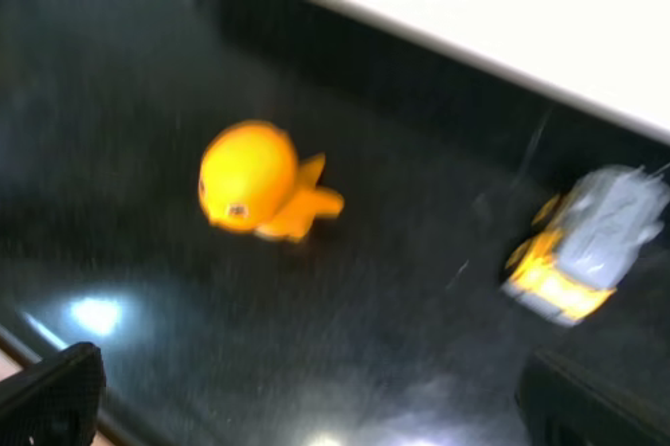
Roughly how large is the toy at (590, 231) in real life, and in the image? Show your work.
Physical size ≈ 11.3 cm
Opposite edges: (533, 308), (639, 169)
Apparent size = sqrt((639 - 533)^2 + (308 - 169)^2) = 175 px
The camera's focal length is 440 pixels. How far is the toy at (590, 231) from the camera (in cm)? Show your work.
Distance from the camera = focal length * physical size / apparent size = 440 * 11.3 / 175 = 28.4 cm
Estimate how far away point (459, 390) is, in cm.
34.0
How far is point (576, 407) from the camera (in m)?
0.077
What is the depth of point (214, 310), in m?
0.389
